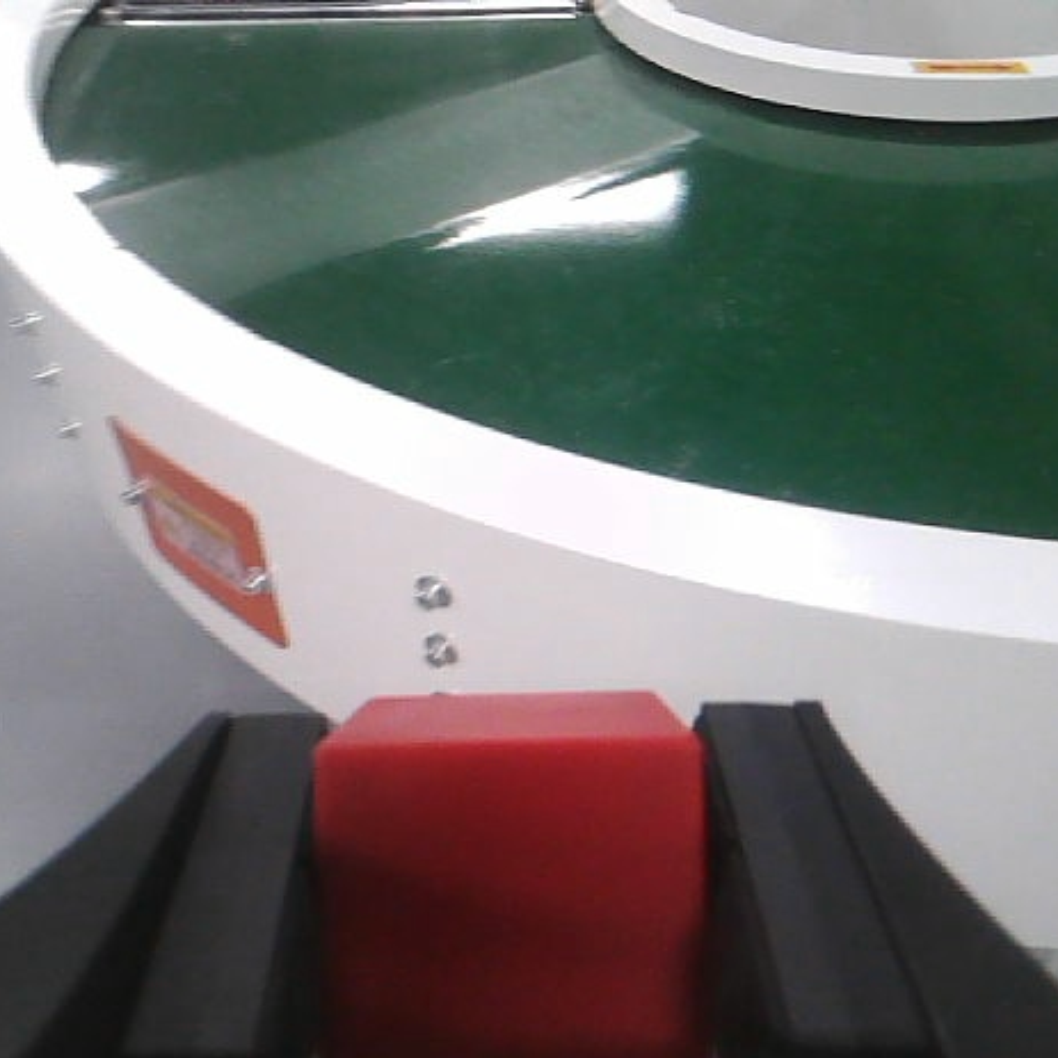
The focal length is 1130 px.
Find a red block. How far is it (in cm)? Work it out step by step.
Location: (510, 844)
Opposite edges: (321, 898), (705, 894)
Apparent span = sqrt((705 - 321)**2 + (898 - 894)**2) = 384 px
Physical span ~ 3.3 cm
Depth = focal length * physical span / apparent span = 1130 * 3.3 / 384 = 9.7 cm
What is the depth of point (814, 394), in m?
0.61
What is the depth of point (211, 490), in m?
0.63
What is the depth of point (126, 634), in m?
1.62
